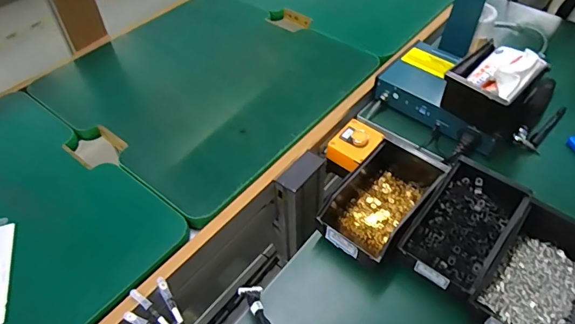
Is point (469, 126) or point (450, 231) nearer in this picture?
point (450, 231)

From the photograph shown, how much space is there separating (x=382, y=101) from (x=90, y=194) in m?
0.514

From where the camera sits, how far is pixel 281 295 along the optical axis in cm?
56.0

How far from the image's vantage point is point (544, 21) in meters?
1.001

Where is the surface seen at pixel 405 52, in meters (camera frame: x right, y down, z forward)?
(0.227, -0.209, 0.809)

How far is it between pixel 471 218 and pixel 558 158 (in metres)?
0.271

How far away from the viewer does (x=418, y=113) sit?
74.4cm

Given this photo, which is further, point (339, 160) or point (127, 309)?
point (339, 160)

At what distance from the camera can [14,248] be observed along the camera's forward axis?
559 mm

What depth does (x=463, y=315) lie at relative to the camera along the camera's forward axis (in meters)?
0.522

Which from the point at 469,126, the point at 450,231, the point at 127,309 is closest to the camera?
the point at 127,309

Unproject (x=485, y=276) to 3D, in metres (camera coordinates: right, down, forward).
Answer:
(0.237, 0.136, 0.504)

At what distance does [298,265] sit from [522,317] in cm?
27.6

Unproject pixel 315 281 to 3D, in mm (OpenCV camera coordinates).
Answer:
(38, 161, 570)

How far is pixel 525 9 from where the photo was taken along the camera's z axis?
102.0 cm

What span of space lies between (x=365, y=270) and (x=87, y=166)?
45.2cm

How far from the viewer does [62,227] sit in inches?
23.33

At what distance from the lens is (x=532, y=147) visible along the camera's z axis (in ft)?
2.351

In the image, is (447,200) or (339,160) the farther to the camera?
(339,160)

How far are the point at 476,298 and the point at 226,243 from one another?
1.114 ft

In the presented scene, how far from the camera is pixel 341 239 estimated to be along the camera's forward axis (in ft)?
1.864

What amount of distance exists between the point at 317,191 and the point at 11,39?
2266mm

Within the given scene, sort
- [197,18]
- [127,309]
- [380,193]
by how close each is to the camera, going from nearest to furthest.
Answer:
[127,309], [380,193], [197,18]
